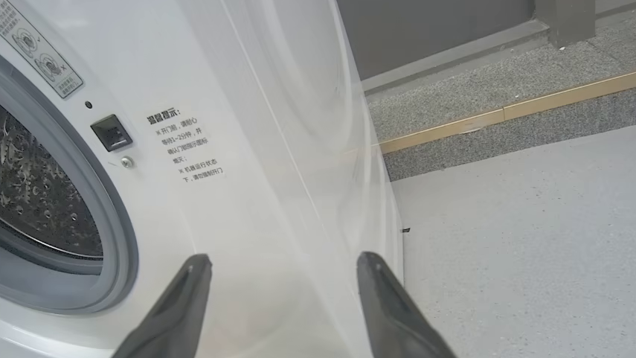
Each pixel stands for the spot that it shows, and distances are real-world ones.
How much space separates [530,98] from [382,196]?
45.7 centimetres

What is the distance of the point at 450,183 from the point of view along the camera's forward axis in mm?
885

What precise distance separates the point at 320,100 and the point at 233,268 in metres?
0.191

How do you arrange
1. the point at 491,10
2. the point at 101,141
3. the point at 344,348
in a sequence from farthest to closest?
1. the point at 491,10
2. the point at 344,348
3. the point at 101,141

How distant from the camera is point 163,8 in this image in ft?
0.600

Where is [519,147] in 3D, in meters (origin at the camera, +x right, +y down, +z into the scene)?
(0.465, -0.070, 0.901)

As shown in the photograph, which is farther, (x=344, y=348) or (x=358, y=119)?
(x=358, y=119)

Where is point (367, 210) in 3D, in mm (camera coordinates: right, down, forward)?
(64, 42, 487)

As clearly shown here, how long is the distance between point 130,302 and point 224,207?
22.0 centimetres

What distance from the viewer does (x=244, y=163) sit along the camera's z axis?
0.740ft

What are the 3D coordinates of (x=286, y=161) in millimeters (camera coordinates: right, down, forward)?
(-23, -12, 263)

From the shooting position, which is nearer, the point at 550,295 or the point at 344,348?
the point at 344,348

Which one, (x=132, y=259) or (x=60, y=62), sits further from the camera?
(x=132, y=259)

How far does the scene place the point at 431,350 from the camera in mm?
75

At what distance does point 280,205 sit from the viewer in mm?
243

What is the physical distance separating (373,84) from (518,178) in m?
0.495

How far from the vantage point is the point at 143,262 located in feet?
1.070

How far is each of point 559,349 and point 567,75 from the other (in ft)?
2.027

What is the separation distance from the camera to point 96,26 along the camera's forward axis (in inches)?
7.49

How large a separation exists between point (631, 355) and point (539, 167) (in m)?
0.447

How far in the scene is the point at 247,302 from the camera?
299 millimetres

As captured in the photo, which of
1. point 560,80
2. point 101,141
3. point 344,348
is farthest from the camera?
point 560,80

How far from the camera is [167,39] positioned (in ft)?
0.625
